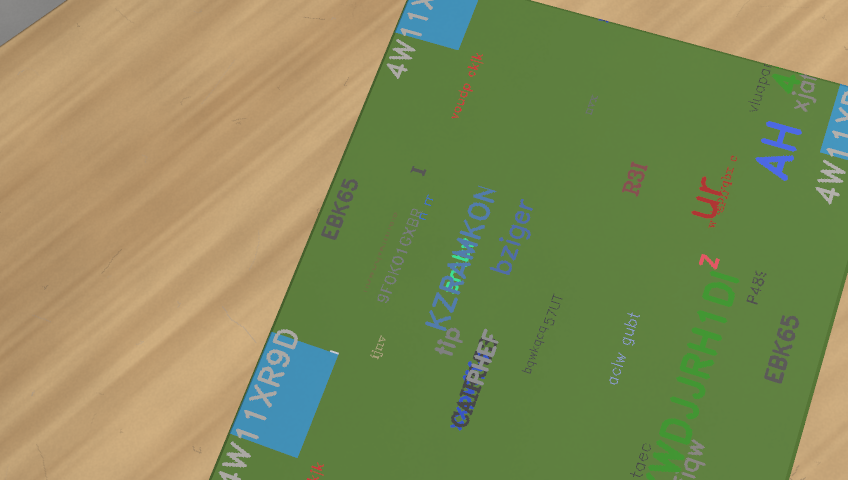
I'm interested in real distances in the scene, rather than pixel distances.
<question>Measure how far the point at column 305, row 326 and the point at column 268, row 383 are from each other.</question>
<answer>About 1.4 centimeters</answer>
<question>Can you tell how far the point at column 15, row 422 is from the camera?</question>
<answer>About 37.1 centimeters</answer>
<question>In this photo, does the point at column 752, row 47 lie less than 70 centimeters from the point the shot was taken from?</question>
<answer>Yes</answer>
<question>quick q: the point at column 305, row 326 under 10 centimeters from the cam?</question>
<answer>No</answer>
<question>What's the camera's distance to the point at column 520, row 181?</question>
<answer>About 27.3 centimeters</answer>
